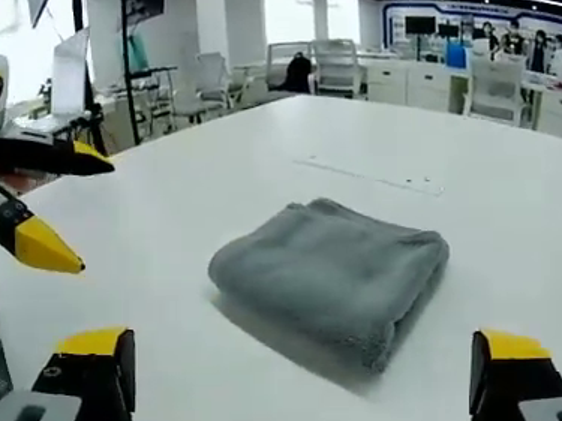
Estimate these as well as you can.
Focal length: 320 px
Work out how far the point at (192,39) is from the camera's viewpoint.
451 cm
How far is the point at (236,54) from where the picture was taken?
411 cm
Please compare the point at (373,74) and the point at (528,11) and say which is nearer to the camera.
the point at (373,74)
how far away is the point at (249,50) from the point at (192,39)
109 cm
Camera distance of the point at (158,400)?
20 cm
